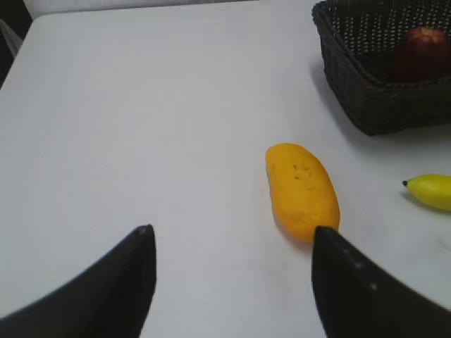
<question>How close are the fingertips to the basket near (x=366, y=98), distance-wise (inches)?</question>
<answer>14.2 in</answer>
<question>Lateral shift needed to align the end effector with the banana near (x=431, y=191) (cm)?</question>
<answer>right by 22.1 cm</answer>
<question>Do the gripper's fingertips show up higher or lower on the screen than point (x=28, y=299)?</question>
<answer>higher</answer>
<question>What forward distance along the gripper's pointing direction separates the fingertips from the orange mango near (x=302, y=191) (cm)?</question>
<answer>22.0 cm</answer>
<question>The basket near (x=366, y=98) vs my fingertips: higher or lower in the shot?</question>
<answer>higher</answer>
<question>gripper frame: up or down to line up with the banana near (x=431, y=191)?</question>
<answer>down</answer>
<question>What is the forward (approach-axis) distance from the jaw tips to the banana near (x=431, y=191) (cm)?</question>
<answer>24.8 cm</answer>
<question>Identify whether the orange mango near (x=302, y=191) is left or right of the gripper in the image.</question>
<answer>right</answer>
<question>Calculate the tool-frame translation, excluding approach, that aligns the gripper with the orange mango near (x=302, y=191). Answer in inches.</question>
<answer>right by 2.9 in and down by 3.2 in</answer>
